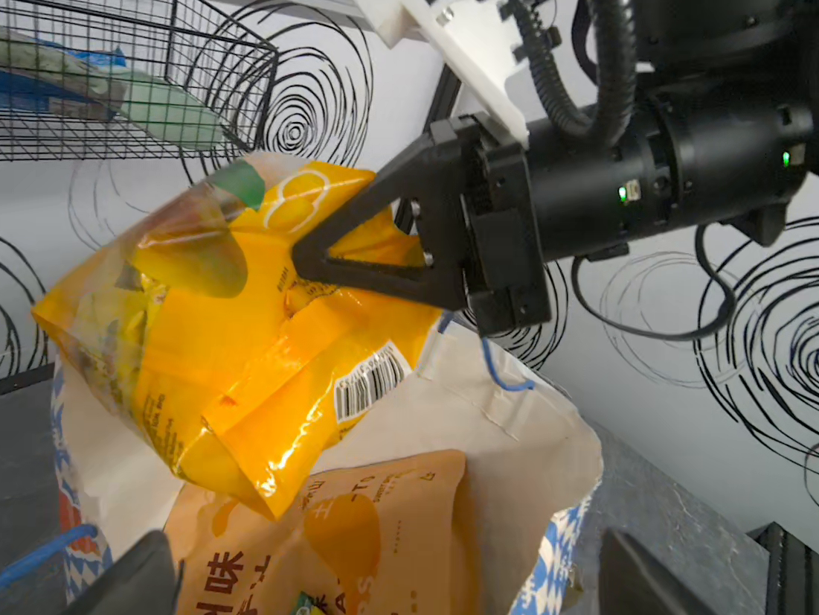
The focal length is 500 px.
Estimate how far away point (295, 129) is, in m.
0.706
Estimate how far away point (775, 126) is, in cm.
18.9
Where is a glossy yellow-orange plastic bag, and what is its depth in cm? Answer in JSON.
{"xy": [242, 359], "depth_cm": 20.2}
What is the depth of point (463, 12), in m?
0.187
